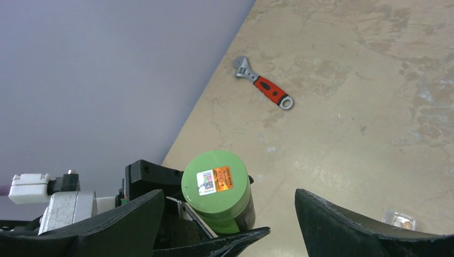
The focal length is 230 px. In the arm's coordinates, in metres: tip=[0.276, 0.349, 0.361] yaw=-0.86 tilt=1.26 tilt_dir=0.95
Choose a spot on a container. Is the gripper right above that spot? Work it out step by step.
Container: pixel (214, 182)
Spot straight below the gripper: (241, 192)
Error right in the picture ≈ -0.018 m
Error up in the picture ≈ 0.009 m
Picture right, in the arm's axes = (cos(yaw), sin(yaw)) = (cos(-0.86), sin(-0.86)) = (0.652, -0.758)
Picture up, in the arm's axes = (-sin(yaw), cos(yaw)) = (0.758, 0.652)
Move = error right × picture right + error up × picture up = -0.018 × (0.652, -0.758) + 0.009 × (0.758, 0.652) = (-0.005, 0.020) m
Target = tip + move = (0.276, 0.349) + (-0.005, 0.020) = (0.271, 0.369) m
Length of the move = √((-0.005)² + 0.020²) = 0.021 m
Lined up (within 0.02 m)? 0.021 ≥ 0.02, so no
